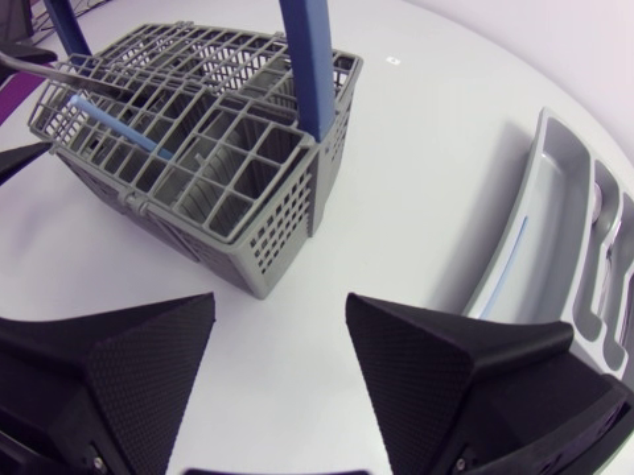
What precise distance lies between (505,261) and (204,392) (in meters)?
0.244

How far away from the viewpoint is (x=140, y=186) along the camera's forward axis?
0.129 m

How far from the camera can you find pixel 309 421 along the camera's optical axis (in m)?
0.190

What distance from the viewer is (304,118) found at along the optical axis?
12.6 centimetres

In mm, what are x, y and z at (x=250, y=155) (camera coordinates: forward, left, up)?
(130, 30, 37)

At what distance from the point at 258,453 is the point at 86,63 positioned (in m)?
0.337

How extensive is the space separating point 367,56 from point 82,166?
372mm

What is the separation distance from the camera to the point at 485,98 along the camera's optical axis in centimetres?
33.7

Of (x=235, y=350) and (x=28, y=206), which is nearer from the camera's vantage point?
(x=235, y=350)

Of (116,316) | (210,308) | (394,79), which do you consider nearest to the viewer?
(116,316)

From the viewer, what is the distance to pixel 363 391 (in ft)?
0.656

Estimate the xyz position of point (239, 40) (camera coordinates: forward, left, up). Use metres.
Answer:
(0.177, 0.052, 0.142)

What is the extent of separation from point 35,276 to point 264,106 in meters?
0.305

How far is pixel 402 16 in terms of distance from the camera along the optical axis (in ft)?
1.385

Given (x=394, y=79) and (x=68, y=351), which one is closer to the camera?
(x=68, y=351)

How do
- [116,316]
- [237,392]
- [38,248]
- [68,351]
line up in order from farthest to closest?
[38,248] > [237,392] > [116,316] > [68,351]

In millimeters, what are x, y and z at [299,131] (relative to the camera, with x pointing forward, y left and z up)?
(132, 8, 49)

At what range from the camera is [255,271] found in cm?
15.4

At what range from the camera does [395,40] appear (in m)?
0.380

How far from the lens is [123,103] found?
0.496 ft

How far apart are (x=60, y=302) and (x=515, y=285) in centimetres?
43.3

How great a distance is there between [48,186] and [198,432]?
1.092 feet
